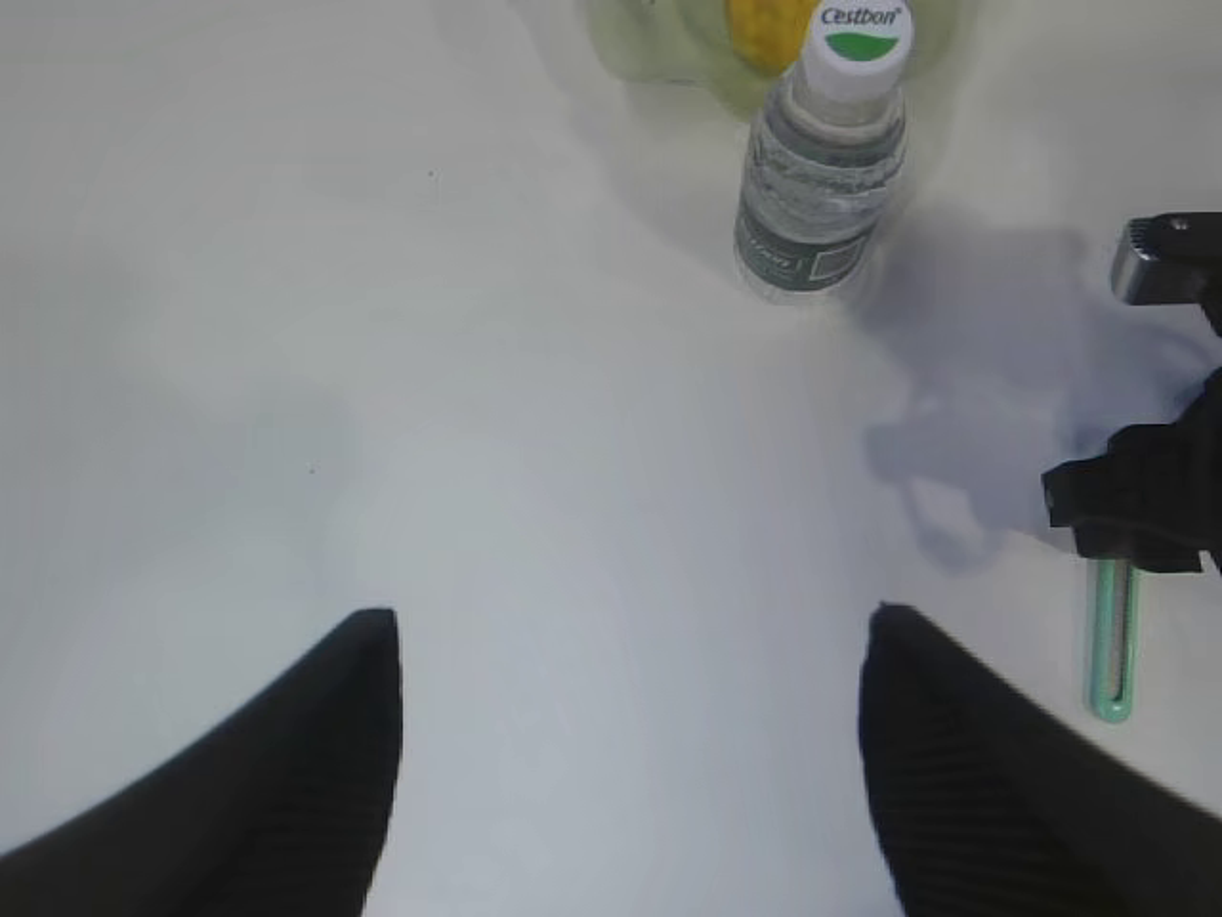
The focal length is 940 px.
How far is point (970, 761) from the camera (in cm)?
8.7
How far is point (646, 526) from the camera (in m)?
0.439
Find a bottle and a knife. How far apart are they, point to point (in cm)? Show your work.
Bottle: at (821, 163), depth ~ 33.2 cm
Knife: at (1112, 640), depth ~ 41.2 cm
Offset across the image ~ 23.4 cm
Depth offset = 41.2 - 33.2 = 8.0 cm
Distance = sqrt(offset across the image**2 + depth offset**2) = sqrt(23.4**2 + 8.0**2) = 24.7 cm
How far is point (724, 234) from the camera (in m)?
0.468
